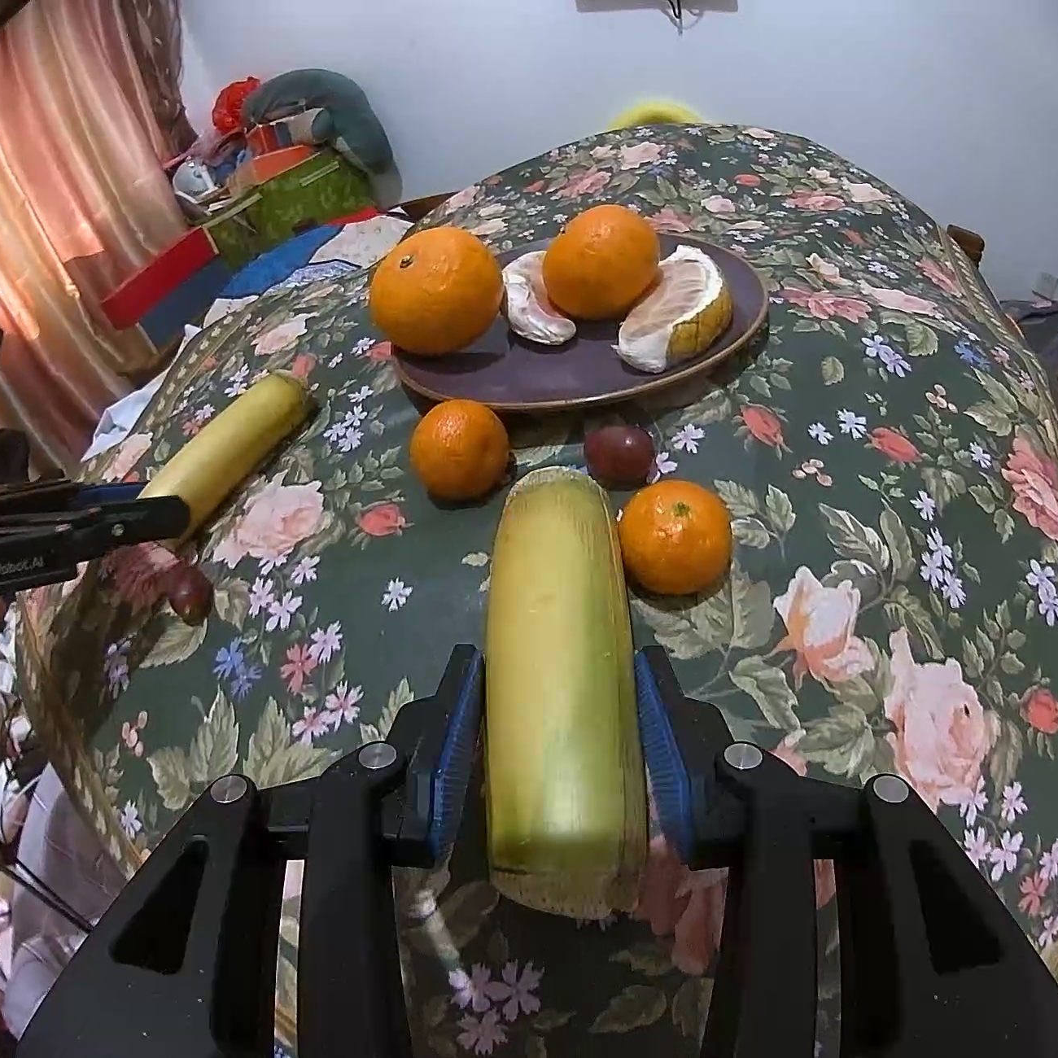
How far back from the lens is the floral cloth? [m] Round it. Answer in JSON. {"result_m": 0.15}
Which is more close to camera, the dark plate or the dark round fruit? Answer in JSON. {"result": "dark round fruit"}
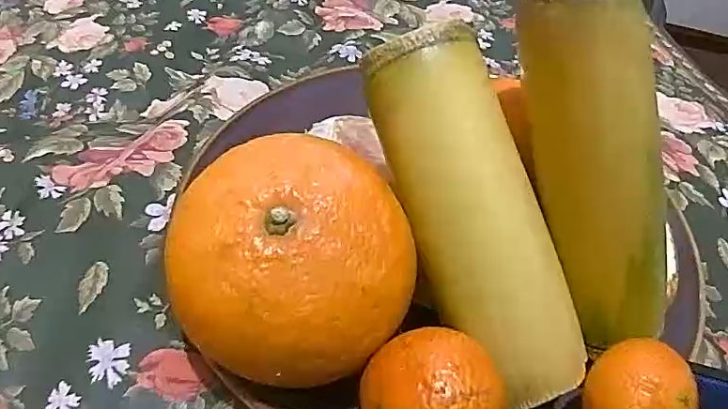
How far back from the lens is the small pebbly mandarin? [m] Round it. Answer in JSON. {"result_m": 0.13}
